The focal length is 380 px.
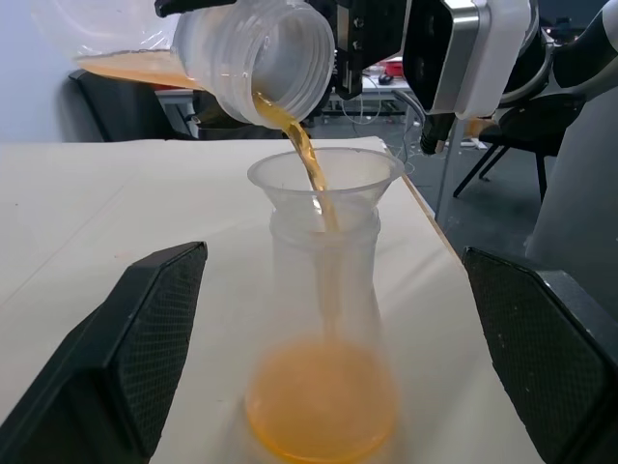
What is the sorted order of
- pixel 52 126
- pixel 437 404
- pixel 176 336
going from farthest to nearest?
pixel 52 126 > pixel 437 404 > pixel 176 336

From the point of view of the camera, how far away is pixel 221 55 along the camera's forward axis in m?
0.139

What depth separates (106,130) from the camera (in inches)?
38.15

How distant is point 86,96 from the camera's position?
0.913 metres

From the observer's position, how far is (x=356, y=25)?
0.154 meters

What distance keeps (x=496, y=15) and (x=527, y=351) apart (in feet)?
0.335

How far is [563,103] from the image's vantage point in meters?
0.272

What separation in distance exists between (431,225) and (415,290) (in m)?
0.114

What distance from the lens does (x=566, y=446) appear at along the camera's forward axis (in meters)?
0.063

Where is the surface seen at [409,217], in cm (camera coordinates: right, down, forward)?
(10.5, -1.5, 39.5)

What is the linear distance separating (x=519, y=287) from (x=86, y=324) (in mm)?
80

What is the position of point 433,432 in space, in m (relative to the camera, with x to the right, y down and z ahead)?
(0.062, 0.100, 0.188)

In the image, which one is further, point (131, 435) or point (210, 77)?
point (210, 77)

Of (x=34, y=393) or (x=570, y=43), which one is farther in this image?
(x=570, y=43)

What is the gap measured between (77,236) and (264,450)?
29.8 cm

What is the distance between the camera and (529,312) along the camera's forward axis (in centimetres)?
7.2

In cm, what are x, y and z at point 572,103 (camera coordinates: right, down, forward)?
(19.1, -9.3, 27.1)

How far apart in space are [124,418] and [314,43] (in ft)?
0.449

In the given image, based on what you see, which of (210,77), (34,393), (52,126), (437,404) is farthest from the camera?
(52,126)

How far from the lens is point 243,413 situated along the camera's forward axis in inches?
7.78

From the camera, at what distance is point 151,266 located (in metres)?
0.075

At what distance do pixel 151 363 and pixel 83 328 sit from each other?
13mm

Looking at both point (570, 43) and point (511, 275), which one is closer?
point (511, 275)
